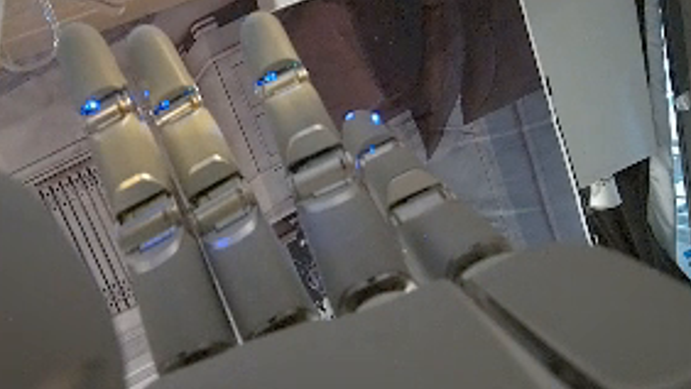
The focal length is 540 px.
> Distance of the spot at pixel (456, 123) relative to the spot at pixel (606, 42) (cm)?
Approximately 133 cm
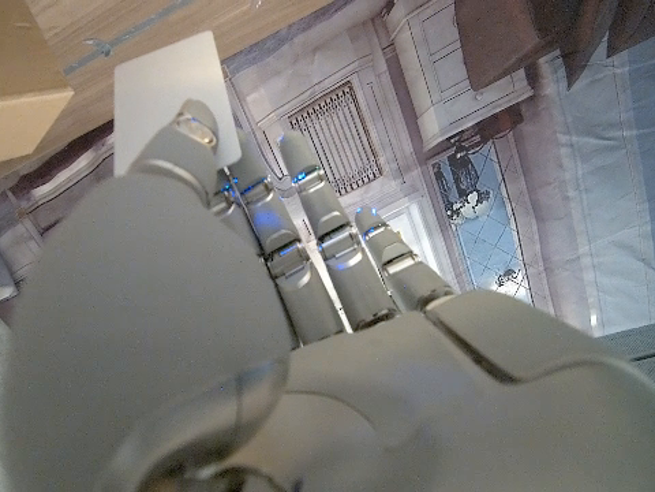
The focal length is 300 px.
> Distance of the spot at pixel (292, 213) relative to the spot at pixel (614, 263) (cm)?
Approximately 76 cm
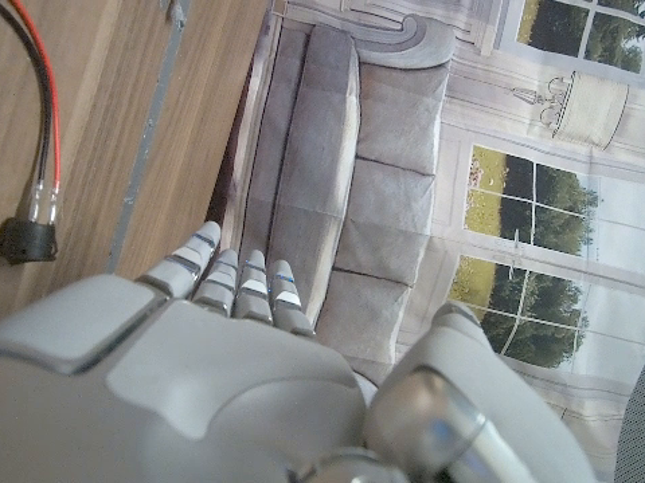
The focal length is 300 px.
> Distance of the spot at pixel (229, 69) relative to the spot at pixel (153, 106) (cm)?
Approximately 21 cm
